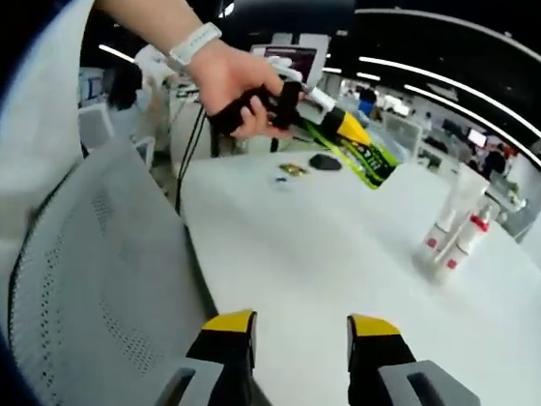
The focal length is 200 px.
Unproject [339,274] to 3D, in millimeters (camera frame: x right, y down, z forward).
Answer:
(92, 95, 251)

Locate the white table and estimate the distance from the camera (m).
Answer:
[294,259], 0.267 m

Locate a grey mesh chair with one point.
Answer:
[100,297]

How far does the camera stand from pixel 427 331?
168mm

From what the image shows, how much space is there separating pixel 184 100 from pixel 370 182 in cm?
177.5

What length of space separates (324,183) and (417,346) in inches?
15.59

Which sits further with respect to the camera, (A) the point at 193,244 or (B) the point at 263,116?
(A) the point at 193,244

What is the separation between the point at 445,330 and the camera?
0.16 m

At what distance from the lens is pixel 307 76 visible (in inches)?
24.11

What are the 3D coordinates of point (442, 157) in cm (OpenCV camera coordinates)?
(202.2, -61.6, 176.1)

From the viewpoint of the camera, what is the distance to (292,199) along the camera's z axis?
39.4 centimetres

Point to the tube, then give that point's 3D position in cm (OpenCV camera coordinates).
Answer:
[461, 200], at (29.7, -1.2, 21.8)

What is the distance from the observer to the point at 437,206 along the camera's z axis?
497mm

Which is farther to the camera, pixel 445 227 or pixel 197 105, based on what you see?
pixel 197 105

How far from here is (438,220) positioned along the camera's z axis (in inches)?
9.51

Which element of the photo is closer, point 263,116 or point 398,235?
point 263,116

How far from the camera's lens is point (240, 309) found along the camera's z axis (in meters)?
0.20

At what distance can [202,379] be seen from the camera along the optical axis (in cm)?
4.6

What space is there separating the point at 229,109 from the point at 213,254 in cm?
17.9

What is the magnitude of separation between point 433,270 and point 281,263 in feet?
0.83
